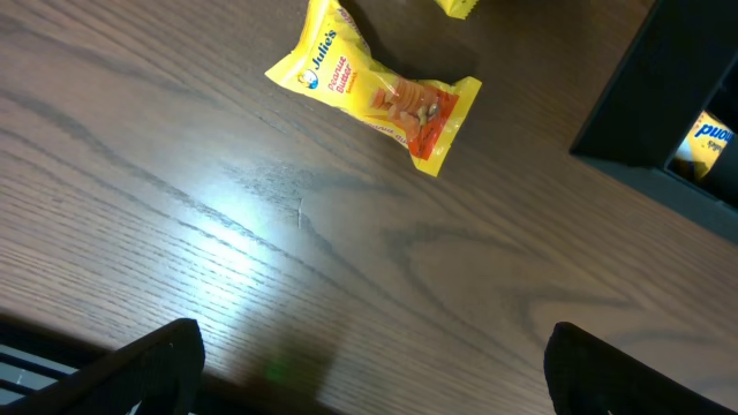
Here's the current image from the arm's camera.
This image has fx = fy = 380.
Distance from the jaw tips to the yellow packet at (329, 69) along the approach axis? Use mm.
=> 157 mm
Is the gripper to the left of the yellow packet at (329, 69) in the image?
=> no
Would the jaws have to travel up or down in the wrist-cam image to be aimed directly at the yellow packet at (329, 69)?
=> up
